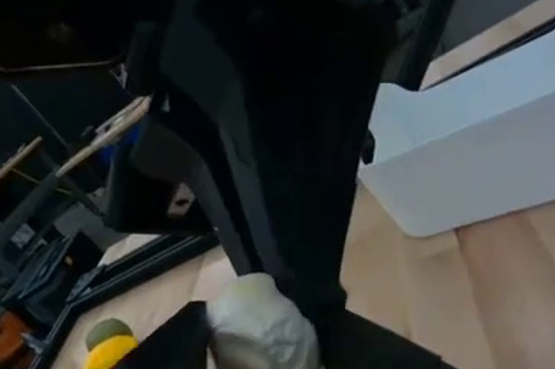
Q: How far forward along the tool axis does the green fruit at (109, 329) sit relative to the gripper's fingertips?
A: 13.4 inches
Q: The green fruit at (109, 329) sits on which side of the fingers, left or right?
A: Left
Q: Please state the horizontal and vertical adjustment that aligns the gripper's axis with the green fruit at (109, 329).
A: Left by 5.7 inches / down by 8.0 inches
